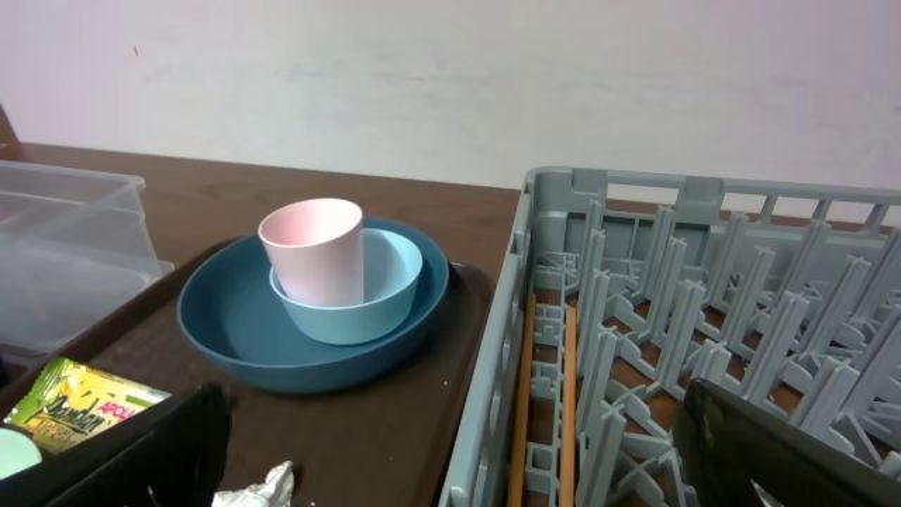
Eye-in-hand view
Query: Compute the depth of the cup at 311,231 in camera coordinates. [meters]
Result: 0.357 meters.
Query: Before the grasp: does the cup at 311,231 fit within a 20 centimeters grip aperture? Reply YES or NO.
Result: YES.
